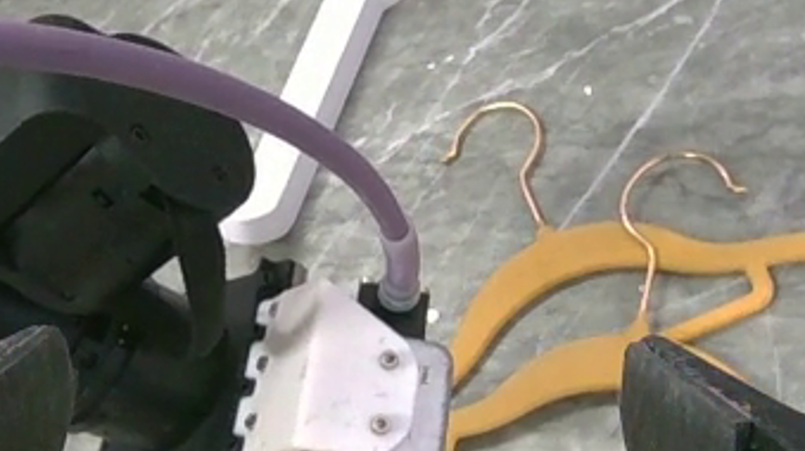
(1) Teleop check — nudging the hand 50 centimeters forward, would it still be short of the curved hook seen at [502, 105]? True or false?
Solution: false
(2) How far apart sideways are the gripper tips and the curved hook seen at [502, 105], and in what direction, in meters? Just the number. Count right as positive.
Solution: +0.062
